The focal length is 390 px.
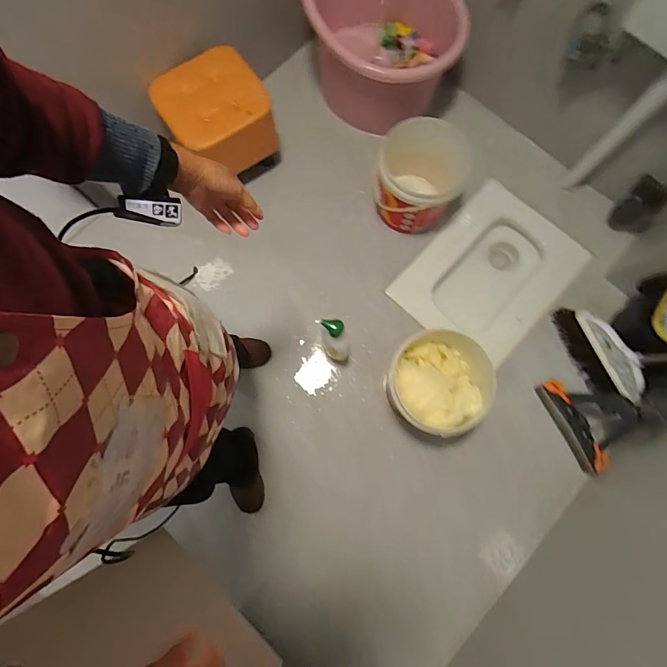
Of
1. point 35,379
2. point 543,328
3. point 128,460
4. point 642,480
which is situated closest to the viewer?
point 35,379

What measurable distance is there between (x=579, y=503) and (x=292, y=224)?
48.07 inches

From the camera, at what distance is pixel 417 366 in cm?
106.2

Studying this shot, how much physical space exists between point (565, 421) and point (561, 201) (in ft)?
2.521

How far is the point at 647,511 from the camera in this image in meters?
0.987

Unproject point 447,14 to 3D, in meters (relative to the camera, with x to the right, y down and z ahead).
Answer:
(0.359, -1.007, 1.241)

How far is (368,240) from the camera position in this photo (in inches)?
52.72

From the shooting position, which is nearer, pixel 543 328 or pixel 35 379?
pixel 35 379

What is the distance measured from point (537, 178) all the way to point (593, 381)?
0.743m

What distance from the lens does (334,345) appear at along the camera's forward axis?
1053 mm

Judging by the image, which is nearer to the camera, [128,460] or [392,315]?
[128,460]

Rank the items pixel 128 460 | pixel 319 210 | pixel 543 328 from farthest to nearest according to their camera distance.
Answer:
pixel 319 210 → pixel 543 328 → pixel 128 460

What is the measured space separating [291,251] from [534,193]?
914 millimetres

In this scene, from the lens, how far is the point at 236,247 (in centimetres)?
130.8

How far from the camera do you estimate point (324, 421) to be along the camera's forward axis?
1223 millimetres

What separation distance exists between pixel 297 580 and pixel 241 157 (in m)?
1.242

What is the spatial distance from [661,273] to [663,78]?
0.477 meters

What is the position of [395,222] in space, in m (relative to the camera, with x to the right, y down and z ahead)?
(0.199, -0.357, 1.266)

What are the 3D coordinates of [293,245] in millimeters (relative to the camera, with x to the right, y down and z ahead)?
(-138, -299, 1341)

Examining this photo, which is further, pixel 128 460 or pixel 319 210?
pixel 319 210

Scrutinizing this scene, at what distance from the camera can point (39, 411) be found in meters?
0.194

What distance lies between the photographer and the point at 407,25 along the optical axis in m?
1.312

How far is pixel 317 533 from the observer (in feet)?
3.727
